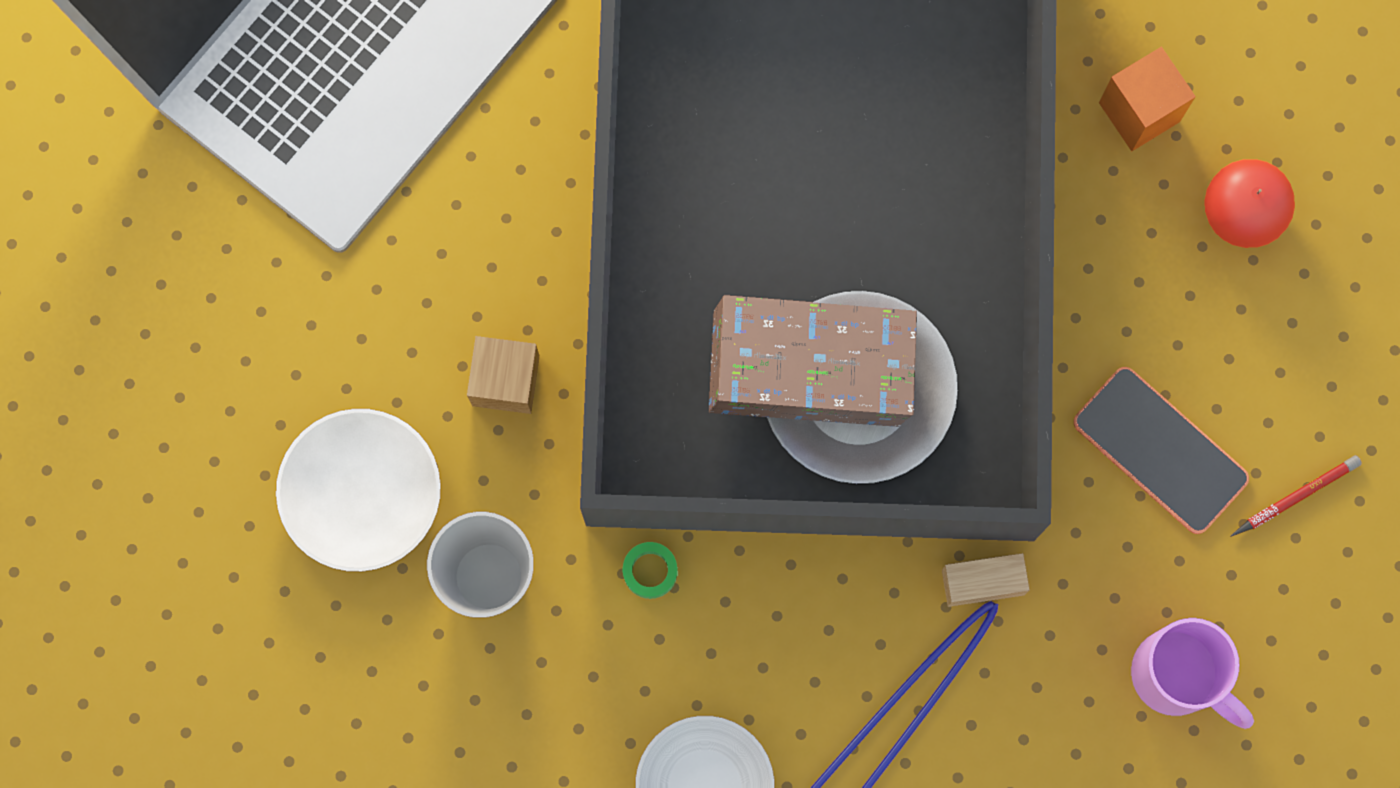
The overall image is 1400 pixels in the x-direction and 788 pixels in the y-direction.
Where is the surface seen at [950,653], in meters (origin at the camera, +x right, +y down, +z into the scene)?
(0.222, 0.230, 2.391)

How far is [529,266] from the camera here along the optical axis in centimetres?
245.6

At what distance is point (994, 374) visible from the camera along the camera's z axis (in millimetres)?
2434

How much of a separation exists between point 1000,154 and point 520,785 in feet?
2.350

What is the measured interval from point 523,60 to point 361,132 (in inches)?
6.44

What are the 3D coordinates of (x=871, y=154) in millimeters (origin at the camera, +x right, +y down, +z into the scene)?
(157, -219, 2471)

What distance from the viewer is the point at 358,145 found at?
8.084 ft

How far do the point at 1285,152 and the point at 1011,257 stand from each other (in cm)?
27.2

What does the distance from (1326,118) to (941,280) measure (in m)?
0.387

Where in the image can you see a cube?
(503, 375)

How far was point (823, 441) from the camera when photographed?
95.09 inches

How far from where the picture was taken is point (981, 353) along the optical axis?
2.437 metres

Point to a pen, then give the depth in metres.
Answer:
(1299, 495), 2.406 metres

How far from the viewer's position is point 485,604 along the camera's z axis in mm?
2396

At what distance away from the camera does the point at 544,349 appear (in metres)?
2.442

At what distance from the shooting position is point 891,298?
7.948ft
